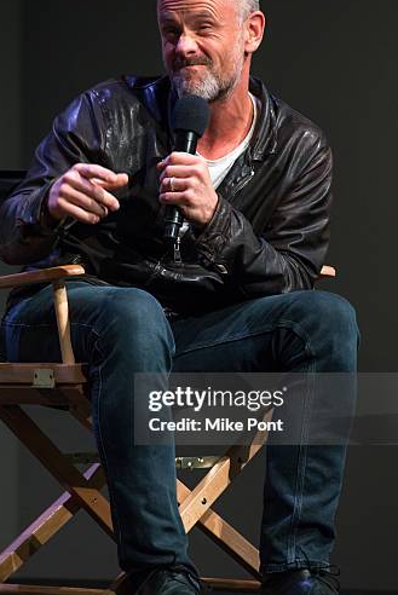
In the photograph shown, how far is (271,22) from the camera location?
29.0ft

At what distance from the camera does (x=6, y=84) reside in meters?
9.42

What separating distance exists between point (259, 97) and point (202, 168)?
1267 millimetres

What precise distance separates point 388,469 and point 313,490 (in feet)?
11.6

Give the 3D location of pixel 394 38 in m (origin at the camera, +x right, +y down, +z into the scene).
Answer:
(0.64, -0.85, 8.56)

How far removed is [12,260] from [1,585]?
0.73 metres

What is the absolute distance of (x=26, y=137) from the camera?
373 inches

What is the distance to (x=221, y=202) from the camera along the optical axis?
529cm

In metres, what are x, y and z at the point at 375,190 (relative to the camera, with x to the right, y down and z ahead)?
(0.58, -0.35, 8.56)

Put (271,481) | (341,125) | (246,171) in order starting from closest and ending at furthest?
1. (271,481)
2. (246,171)
3. (341,125)

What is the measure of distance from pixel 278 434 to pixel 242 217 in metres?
0.58

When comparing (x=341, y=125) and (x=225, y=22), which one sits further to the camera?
(x=341, y=125)

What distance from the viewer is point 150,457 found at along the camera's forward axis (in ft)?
15.2

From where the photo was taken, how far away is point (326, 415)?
5021 millimetres

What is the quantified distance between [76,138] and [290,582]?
1.31 m

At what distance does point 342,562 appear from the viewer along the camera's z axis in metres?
8.52

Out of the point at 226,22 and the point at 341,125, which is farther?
the point at 341,125

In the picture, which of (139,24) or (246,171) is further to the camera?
(139,24)

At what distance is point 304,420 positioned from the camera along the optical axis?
16.5ft

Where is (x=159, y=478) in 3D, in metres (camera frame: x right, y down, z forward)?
(-0.07, 0.32, 4.62)

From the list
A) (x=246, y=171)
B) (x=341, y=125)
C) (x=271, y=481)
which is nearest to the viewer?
(x=271, y=481)

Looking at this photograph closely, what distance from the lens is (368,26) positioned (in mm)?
8631

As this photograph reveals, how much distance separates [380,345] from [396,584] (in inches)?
30.3
